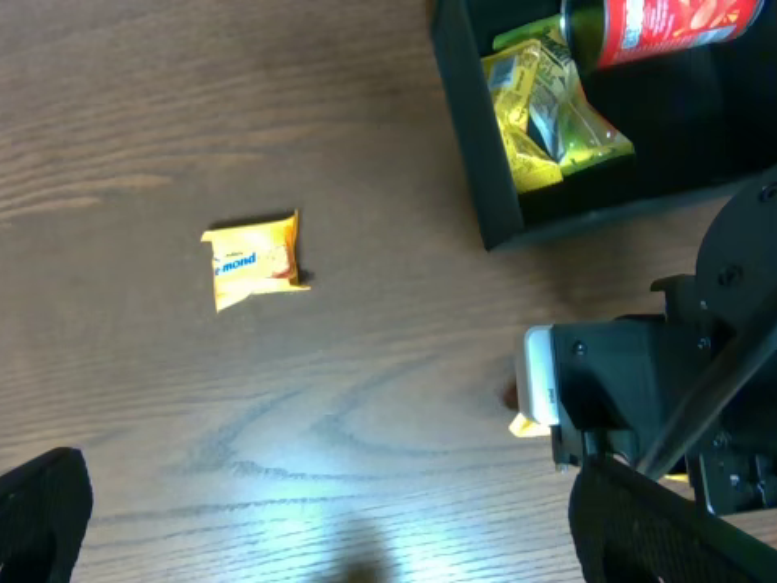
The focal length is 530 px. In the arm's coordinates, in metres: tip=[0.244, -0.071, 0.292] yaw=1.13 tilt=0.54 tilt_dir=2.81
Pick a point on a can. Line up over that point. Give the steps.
Can: pixel (619, 31)
Spot straight below the gripper: (351, 371)
Gap right in the picture ≈ 0.172 m
Gap up in the picture ≈ 0.223 m
Picture right, in the arm's axes = (cos(yaw), sin(yaw)) = (cos(1.13), sin(1.13)) = (0.427, 0.904)
Picture up, in the arm's axes = (-sin(yaw), cos(yaw)) = (-0.904, 0.427)
Move = gap right × picture right + gap up × picture up = 0.172 × (0.427, 0.904) + 0.223 × (-0.904, 0.427) = (-0.128, 0.251) m
New position = tip + move = (0.244, -0.071) + (-0.128, 0.251) = (0.116, 0.180) m
Distance to move = √((-0.128)² + 0.251²) = 0.282 m
Lined up before moving (within 0.02 m)? 0.282 ≥ 0.02, so no
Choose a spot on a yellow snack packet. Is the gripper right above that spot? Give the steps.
Yellow snack packet: pixel (254, 258)
Spot straight below the gripper: (351, 371)
Gap right in the picture ≈ -0.068 m
Gap up in the picture ≈ 0.082 m
Picture right, in the arm's axes = (cos(yaw), sin(yaw)) = (cos(1.13), sin(1.13)) = (0.427, 0.904)
Picture up, in the arm's axes = (-sin(yaw), cos(yaw)) = (-0.904, 0.427)
Move = gap right × picture right + gap up × picture up = -0.068 × (0.427, 0.904) + 0.082 × (-0.904, 0.427) = (-0.103, -0.026) m
New position = tip + move = (0.244, -0.071) + (-0.103, -0.026) = (0.141, -0.097) m
Distance to move = √((-0.103)² + (-0.026)²) = 0.106 m
Lined up (within 0.02 m)? 0.106 ≥ 0.02, so no
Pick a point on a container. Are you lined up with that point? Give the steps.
Container: pixel (719, 107)
Spot straight below the gripper: (351, 371)
Gap right in the picture ≈ 0.272 m
Gap up in the picture ≈ 0.197 m
Picture right, in the arm's axes = (cos(yaw), sin(yaw)) = (cos(1.13), sin(1.13)) = (0.427, 0.904)
Picture up, in the arm's axes = (-sin(yaw), cos(yaw)) = (-0.904, 0.427)
Move = gap right × picture right + gap up × picture up = 0.272 × (0.427, 0.904) + 0.197 × (-0.904, 0.427) = (-0.062, 0.330) m
New position = tip + move = (0.244, -0.071) + (-0.062, 0.330) = (0.182, 0.259) m
Distance to move = √((-0.062)² + 0.330²) = 0.336 m
Lined up (within 0.02 m)? 0.336 ≥ 0.02, so no
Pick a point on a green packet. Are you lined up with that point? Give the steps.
Green packet: pixel (583, 143)
Spot straight below the gripper: (351, 371)
Gap right in the picture ≈ 0.160 m
Gap up in the picture ≈ 0.160 m
Picture right, in the arm's axes = (cos(yaw), sin(yaw)) = (cos(1.13), sin(1.13)) = (0.427, 0.904)
Picture up, in the arm's axes = (-sin(yaw), cos(yaw)) = (-0.904, 0.427)
Move = gap right × picture right + gap up × picture up = 0.160 × (0.427, 0.904) + 0.160 × (-0.904, 0.427) = (-0.076, 0.213) m
New position = tip + move = (0.244, -0.071) + (-0.076, 0.213) = (0.168, 0.142) m
Distance to move = √((-0.076)² + 0.213²) = 0.226 m
Lined up (within 0.02 m)? 0.226 ≥ 0.02, so no
